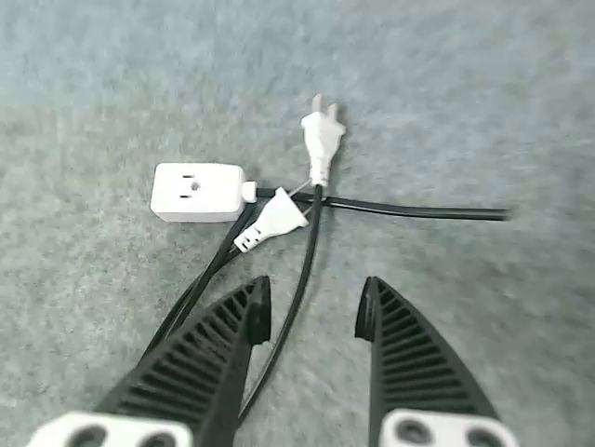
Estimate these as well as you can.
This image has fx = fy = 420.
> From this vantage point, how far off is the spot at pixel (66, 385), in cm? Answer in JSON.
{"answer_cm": 22.9}
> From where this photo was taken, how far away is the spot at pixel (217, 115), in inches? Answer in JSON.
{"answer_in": 11.1}
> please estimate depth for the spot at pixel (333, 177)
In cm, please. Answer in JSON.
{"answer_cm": 24.2}
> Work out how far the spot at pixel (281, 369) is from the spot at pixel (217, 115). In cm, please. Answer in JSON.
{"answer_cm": 17.0}
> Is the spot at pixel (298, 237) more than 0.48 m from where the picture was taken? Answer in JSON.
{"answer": false}
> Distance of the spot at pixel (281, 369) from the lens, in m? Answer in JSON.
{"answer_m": 0.207}
